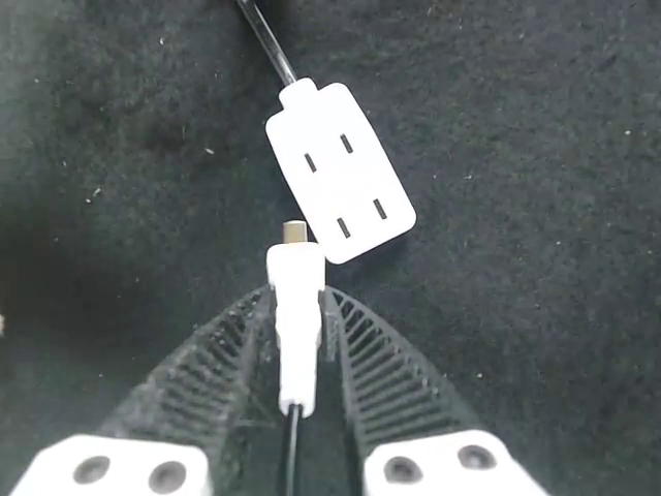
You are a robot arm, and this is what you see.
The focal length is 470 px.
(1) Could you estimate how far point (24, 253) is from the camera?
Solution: Around 16.0 cm
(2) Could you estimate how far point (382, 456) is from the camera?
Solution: Around 7.5 cm
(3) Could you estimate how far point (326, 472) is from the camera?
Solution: Around 16.1 cm
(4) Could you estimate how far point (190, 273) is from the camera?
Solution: Around 15.9 cm
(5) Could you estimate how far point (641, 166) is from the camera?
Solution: Around 15.2 cm
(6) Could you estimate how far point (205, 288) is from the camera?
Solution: Around 15.9 cm
